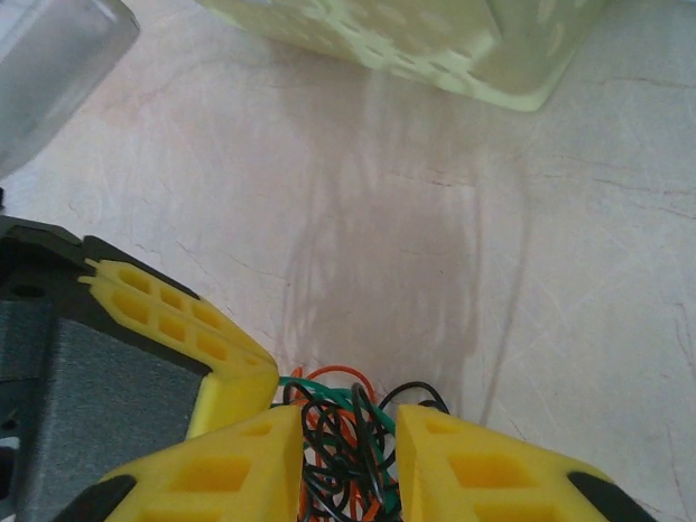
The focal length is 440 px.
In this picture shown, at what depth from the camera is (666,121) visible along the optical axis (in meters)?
0.12

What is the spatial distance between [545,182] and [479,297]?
0.04 m

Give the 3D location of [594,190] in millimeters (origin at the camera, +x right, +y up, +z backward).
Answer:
(74, 21, -132)

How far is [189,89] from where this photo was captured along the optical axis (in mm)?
266

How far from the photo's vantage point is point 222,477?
0.239ft

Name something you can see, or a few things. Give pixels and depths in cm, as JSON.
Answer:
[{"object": "pale green basket", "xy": [436, 37], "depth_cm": 11.6}]

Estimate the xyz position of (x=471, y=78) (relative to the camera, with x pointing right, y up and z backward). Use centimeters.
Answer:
(3.9, 5.7, -13.8)

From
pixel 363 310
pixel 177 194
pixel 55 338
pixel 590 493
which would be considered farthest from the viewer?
pixel 177 194

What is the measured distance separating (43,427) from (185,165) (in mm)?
190

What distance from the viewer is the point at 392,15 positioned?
11.3cm

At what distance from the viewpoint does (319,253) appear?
0.613ft

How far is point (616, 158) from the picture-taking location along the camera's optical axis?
0.427ft

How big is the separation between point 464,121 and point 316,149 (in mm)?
68

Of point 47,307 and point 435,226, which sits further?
point 435,226

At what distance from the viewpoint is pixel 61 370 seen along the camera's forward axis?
8.9 centimetres

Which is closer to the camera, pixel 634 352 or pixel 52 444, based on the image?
pixel 52 444

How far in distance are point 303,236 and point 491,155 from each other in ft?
0.28

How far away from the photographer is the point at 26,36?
73 millimetres
